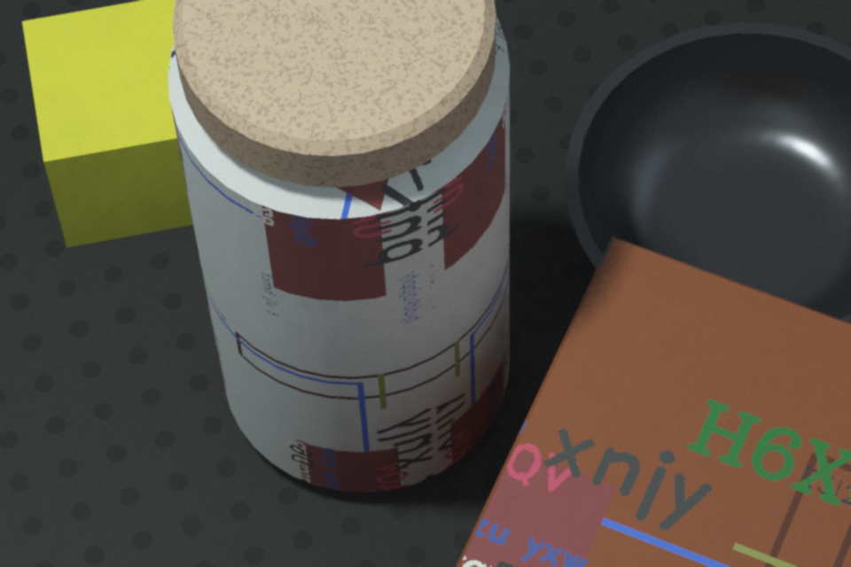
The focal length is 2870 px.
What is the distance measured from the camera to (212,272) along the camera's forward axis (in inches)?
22.81

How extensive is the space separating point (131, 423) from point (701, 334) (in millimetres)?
142

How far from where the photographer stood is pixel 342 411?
0.600 meters

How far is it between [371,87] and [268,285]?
5.8cm

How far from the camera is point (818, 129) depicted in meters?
0.674

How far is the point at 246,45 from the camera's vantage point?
525mm

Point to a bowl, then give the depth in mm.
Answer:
(725, 159), 676 mm

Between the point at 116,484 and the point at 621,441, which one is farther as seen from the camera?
the point at 116,484

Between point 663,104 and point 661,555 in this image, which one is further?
point 663,104

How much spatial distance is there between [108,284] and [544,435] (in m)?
0.140

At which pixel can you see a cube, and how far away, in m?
(108,120), 0.645 m

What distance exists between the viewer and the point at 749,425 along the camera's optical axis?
57.3 cm

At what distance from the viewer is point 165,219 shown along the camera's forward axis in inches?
26.42

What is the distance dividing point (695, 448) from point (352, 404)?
2.91 inches

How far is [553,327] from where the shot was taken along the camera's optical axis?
2.166 ft

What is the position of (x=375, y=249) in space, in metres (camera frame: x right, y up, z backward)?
(-0.009, 0.006, -0.541)

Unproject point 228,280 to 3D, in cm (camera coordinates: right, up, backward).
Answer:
(-3.9, 0.1, -57.2)

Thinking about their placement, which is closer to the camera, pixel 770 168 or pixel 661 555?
pixel 661 555

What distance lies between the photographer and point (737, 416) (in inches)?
22.61
